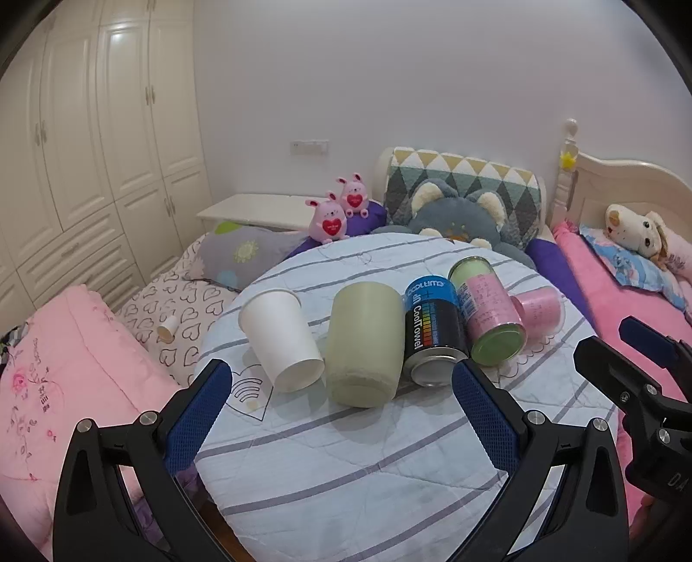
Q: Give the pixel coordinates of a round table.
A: (346, 467)
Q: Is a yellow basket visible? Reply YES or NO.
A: NO
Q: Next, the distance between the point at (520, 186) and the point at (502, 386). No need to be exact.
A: around 954 millimetres
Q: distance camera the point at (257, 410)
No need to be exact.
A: around 224 millimetres
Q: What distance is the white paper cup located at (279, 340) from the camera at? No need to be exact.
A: around 230 millimetres
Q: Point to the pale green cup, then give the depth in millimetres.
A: (363, 344), 215 millimetres
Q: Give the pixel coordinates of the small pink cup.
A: (541, 309)
